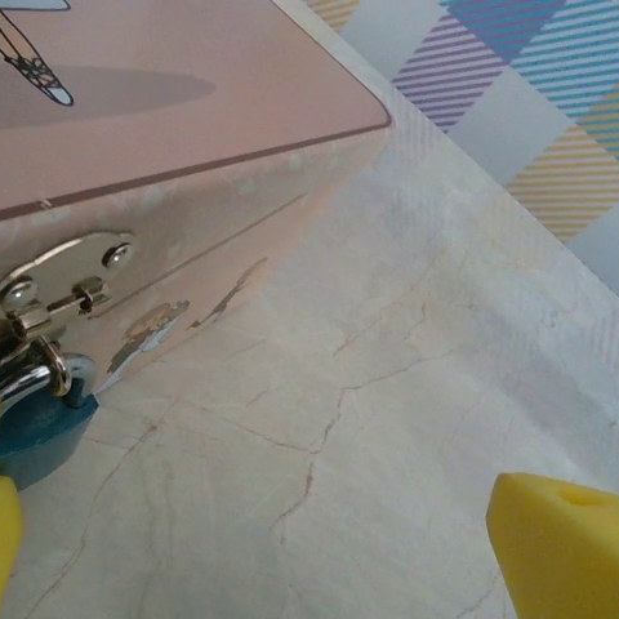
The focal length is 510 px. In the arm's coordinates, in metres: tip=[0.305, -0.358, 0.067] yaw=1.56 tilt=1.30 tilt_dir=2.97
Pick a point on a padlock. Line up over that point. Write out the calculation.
Padlock: at (19, 432)
Spot straight below the gripper: (156, 580)
Offset right in the image ≈ -0.042 m
Offset up in the image ≈ 0.009 m
Image right, in the arm's axes = (cos(yaw), sin(yaw)) = (cos(1.56), sin(1.56)) = (0.011, 1.000)
Image up, in the arm's axes = (-sin(yaw), cos(yaw)) = (-1.000, 0.011)
Move = offset right · image right + offset up · image up = -0.042 · (0.011, 1.000) + 0.009 · (-1.000, 0.011) = (-0.009, -0.042) m
New position = tip + move = (0.305, -0.358) + (-0.009, -0.042) = (0.296, -0.400) m
Length of the move = √((-0.009)² + (-0.042)²) = 0.043 m
Already lined up (within 0.02 m)? 0.043 ≥ 0.02, so no
